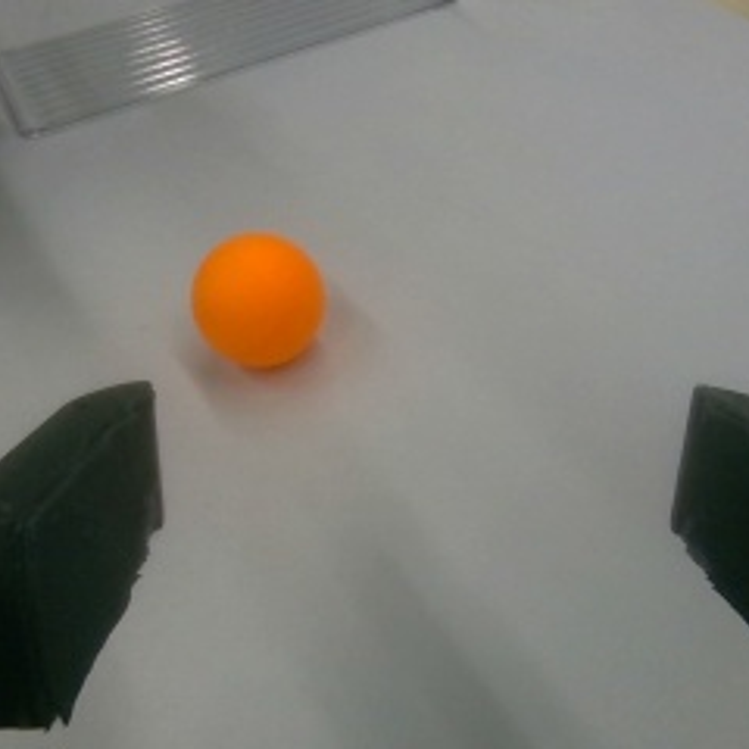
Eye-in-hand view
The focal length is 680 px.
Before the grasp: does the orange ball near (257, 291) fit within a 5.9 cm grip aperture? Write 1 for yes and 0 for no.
1
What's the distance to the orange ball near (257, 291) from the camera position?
Estimated at 19.3 cm.
